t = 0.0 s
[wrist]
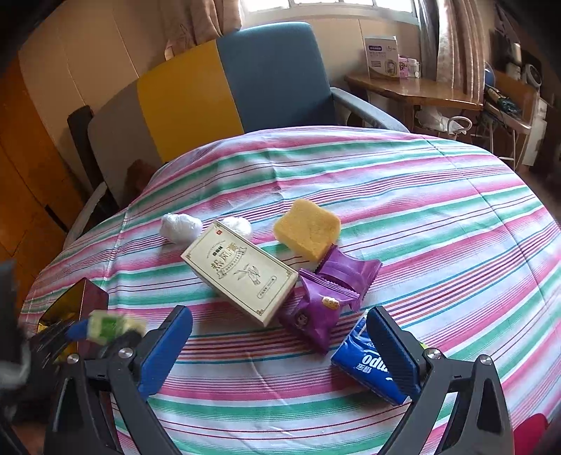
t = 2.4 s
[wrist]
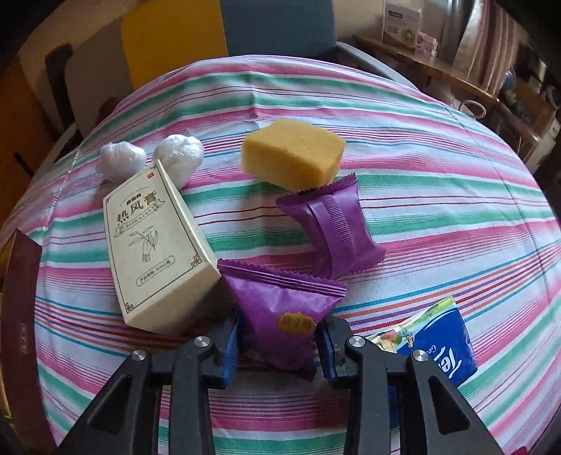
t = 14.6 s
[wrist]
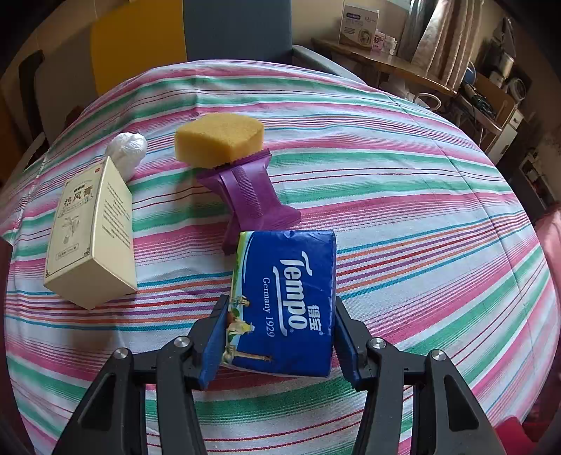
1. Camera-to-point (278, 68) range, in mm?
263
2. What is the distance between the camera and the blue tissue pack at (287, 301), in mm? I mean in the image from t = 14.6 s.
95
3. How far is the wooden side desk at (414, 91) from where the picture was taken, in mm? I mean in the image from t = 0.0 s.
535
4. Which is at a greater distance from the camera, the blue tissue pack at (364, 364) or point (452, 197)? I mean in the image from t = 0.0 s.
point (452, 197)
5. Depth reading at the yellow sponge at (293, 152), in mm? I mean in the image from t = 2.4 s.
121
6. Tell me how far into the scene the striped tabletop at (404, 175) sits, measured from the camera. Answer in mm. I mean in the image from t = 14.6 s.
185
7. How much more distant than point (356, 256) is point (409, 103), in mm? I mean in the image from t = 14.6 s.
161
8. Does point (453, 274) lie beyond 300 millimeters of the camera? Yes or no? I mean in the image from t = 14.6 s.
No.
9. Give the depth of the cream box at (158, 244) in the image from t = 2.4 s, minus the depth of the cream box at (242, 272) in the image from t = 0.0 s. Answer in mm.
-88
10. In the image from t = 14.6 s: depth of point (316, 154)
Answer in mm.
189
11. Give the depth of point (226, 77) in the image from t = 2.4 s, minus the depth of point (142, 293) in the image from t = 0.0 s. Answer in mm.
-51
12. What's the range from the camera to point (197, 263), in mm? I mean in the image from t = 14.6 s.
133
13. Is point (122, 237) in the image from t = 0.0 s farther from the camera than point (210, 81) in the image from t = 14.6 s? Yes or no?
Yes.
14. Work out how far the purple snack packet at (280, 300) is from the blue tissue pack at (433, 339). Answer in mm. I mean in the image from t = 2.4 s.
83
